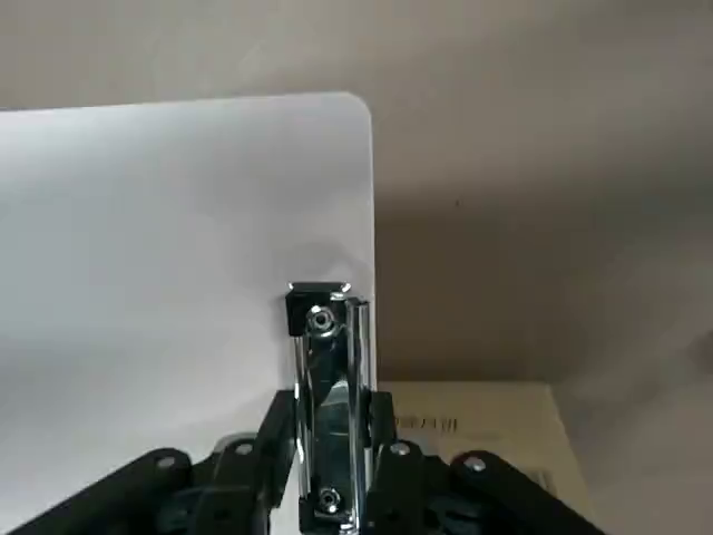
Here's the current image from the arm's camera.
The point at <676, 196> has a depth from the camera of 18 in.
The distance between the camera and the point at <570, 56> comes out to 17 in.
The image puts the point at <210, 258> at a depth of 6 in.
